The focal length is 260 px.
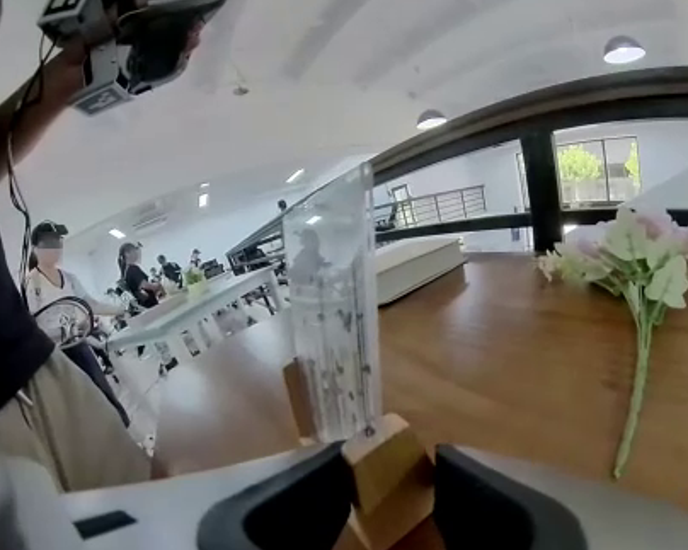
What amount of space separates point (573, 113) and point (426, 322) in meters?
0.415

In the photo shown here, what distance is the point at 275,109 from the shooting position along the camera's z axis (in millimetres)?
4324

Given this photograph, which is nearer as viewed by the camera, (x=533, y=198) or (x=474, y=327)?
(x=474, y=327)

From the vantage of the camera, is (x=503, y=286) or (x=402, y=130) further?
(x=402, y=130)

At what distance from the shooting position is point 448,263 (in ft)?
1.369

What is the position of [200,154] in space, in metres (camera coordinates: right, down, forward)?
(-2.294, -1.922, 3.872)

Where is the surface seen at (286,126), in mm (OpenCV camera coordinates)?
(-1073, -2637, 4468)

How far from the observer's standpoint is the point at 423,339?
0.250 meters

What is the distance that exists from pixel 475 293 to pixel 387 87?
6085 mm

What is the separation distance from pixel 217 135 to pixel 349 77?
2.642m

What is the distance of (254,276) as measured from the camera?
1.448 metres

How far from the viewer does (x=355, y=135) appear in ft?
16.345

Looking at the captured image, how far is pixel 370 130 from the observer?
16.654 feet

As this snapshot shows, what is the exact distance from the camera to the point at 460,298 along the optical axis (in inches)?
12.30

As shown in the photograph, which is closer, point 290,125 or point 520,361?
point 520,361

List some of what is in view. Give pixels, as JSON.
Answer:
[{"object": "clear upright plate", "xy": [332, 305]}, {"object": "small wooden block", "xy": [390, 486]}]

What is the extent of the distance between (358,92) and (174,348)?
18.192 feet

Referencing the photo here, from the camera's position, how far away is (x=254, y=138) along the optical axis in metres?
4.262
